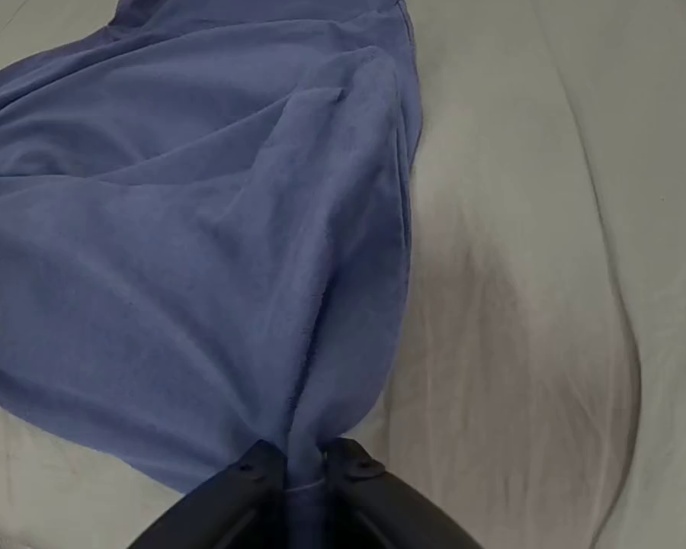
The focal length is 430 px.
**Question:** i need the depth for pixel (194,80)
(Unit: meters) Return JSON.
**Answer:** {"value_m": 0.225}

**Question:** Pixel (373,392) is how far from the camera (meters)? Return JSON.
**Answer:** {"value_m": 0.140}

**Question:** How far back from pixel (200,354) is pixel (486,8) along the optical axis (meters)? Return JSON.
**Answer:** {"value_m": 0.099}

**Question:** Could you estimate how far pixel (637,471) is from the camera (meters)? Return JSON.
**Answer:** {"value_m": 0.120}

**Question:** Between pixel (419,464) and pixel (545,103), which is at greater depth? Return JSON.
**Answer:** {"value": "pixel (545,103)"}

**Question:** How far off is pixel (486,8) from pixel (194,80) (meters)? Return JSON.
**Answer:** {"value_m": 0.199}

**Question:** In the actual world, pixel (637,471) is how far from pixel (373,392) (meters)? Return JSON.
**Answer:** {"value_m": 0.100}

